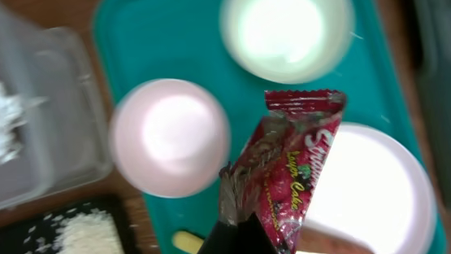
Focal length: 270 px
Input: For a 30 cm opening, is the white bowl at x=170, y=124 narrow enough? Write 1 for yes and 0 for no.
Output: 1
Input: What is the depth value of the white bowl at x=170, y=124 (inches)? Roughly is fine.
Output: I'd say 12 in.
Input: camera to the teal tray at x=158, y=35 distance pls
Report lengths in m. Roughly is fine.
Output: 0.31 m from the camera.
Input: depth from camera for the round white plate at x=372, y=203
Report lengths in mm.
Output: The camera is 292 mm from the round white plate at x=372, y=203.
